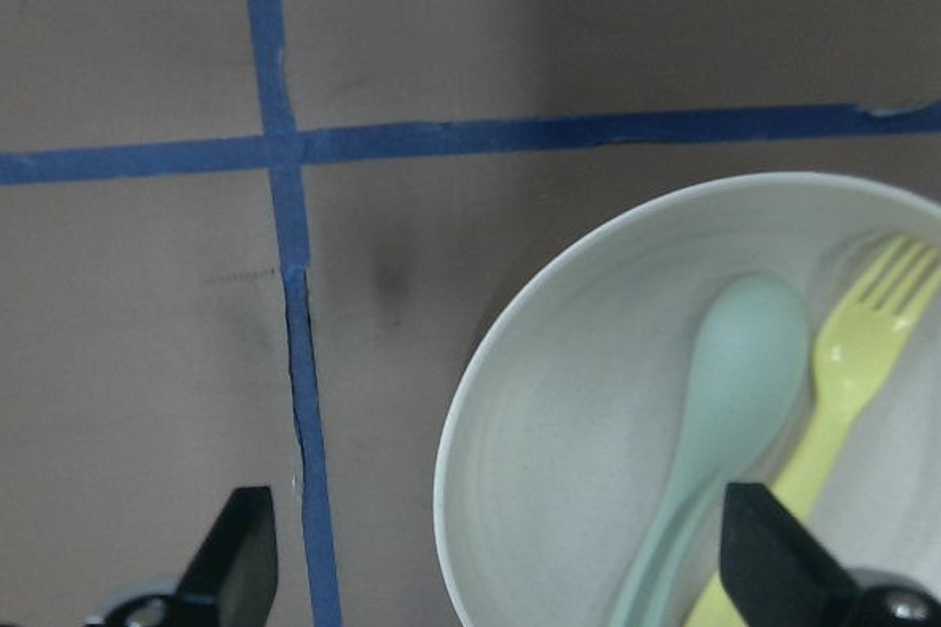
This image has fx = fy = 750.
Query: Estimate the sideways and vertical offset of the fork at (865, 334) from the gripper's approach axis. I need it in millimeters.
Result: right: 112 millimeters, then up: 22 millimeters
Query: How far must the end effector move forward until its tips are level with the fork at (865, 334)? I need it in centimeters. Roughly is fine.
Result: 7 centimeters
